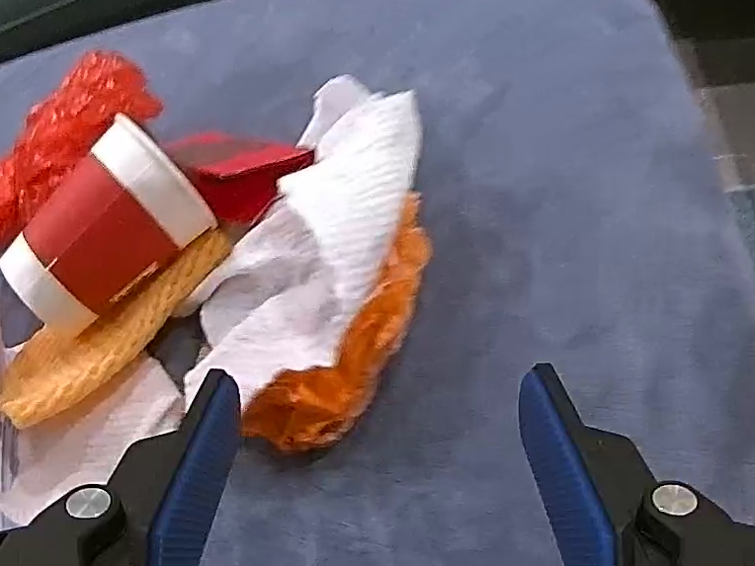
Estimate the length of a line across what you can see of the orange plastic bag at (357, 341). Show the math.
Physical size ≈ 10.1 cm
Edge pixels: (277, 447), (430, 246)
Apparent size = √((430 - 277)² + (447 - 246)²) = 253 px
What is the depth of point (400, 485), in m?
0.211
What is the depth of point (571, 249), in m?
0.250
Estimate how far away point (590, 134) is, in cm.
28.1
